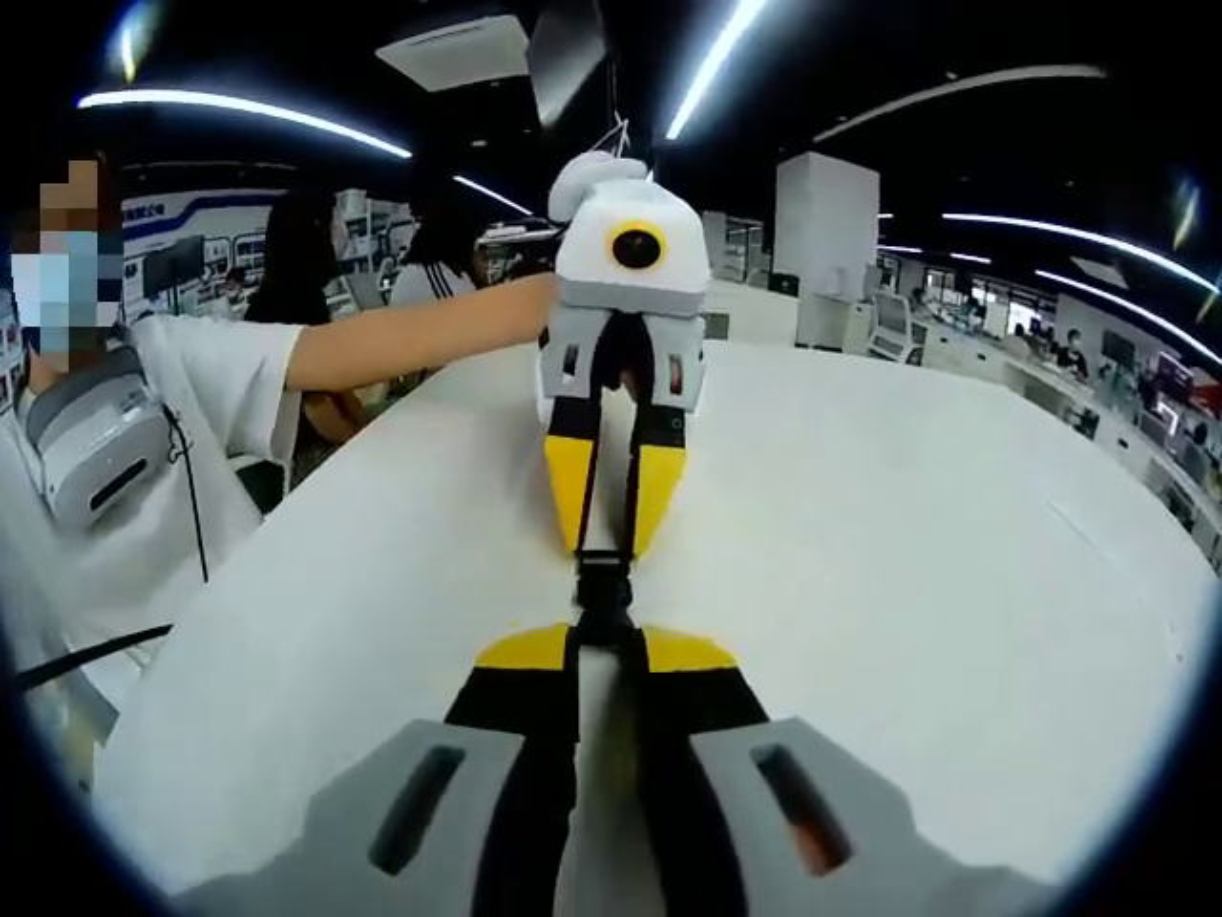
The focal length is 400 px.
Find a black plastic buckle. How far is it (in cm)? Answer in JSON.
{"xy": [604, 587], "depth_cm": 15.5}
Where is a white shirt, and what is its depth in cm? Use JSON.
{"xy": [409, 287], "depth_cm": 111.5}
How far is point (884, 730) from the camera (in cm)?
9.3
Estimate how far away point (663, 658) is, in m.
0.090
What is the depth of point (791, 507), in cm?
22.1
